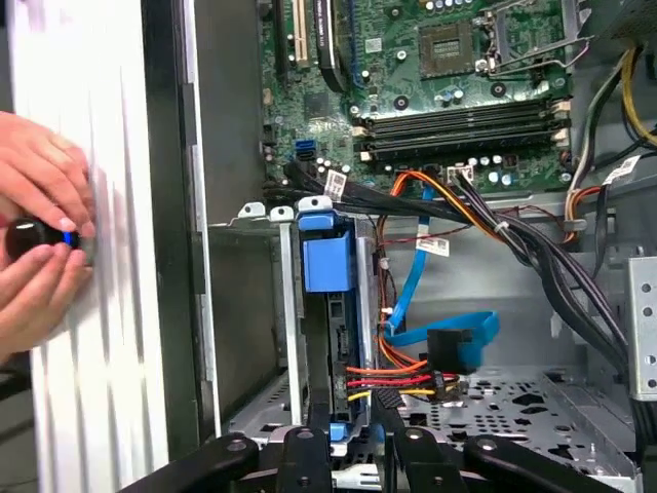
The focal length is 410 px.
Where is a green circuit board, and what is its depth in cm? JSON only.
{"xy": [391, 28], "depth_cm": 33.6}
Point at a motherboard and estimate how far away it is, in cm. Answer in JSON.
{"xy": [382, 87], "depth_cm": 33.8}
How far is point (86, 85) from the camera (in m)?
0.42
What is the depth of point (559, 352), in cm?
32.4
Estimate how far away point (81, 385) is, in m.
0.43
